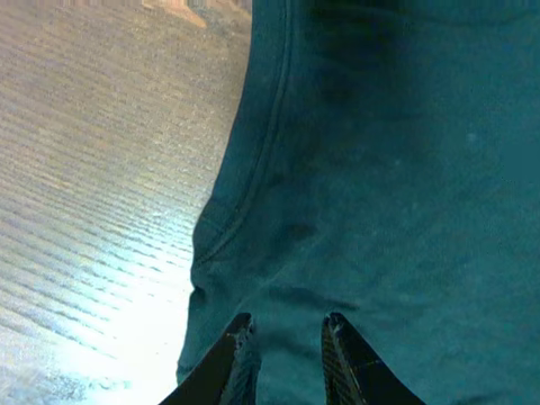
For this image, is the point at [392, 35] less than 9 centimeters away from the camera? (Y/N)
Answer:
N
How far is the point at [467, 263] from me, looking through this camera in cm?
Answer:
~20.8 centimeters
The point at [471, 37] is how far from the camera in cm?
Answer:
~20.0 centimeters
